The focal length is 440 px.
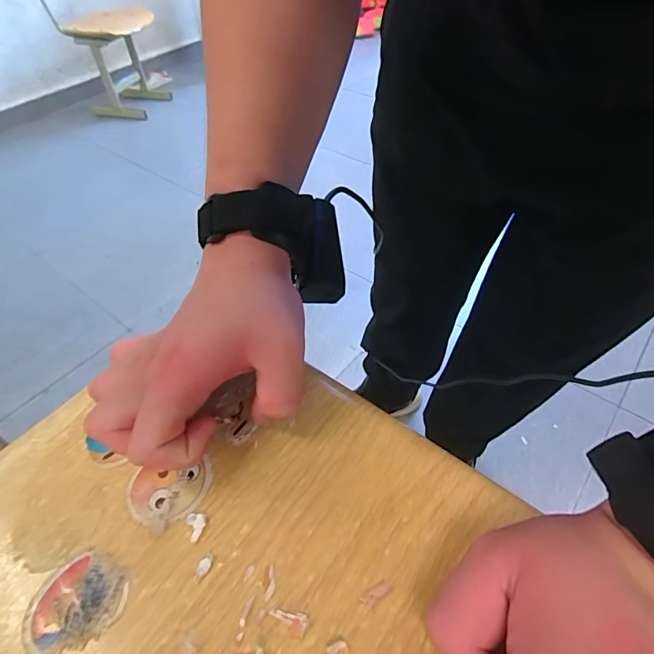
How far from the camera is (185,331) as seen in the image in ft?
0.78

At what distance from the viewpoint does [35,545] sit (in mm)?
228

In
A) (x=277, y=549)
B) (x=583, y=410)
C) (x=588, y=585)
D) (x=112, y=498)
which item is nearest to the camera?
(x=588, y=585)

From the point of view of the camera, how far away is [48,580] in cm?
21.7

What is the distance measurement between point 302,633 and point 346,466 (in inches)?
3.05

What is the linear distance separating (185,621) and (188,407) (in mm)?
94

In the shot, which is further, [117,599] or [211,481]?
[211,481]

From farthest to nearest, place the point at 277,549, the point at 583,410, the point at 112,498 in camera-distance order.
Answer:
the point at 583,410 → the point at 112,498 → the point at 277,549

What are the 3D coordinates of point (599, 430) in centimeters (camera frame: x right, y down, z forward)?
(65.9, 24.8, 106.6)

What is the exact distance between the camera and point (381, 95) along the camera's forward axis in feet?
1.57

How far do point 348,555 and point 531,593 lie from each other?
8.5cm

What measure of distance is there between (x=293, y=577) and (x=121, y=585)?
0.08 meters

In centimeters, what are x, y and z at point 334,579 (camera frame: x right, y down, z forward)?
(0.4, 11.7, 20.9)

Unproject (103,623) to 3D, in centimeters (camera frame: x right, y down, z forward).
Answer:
(-10.0, 13.3, 20.3)

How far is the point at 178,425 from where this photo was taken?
0.22 meters

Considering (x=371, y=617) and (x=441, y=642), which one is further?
(x=371, y=617)

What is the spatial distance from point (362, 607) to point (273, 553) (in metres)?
0.05

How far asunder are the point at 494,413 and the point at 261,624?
2.327ft

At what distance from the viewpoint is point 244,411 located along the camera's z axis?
0.885ft

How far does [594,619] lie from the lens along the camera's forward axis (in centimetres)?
14.7

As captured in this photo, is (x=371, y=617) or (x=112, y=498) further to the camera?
(x=112, y=498)

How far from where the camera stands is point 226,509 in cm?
23.3

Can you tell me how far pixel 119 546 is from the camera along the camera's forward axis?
225 mm
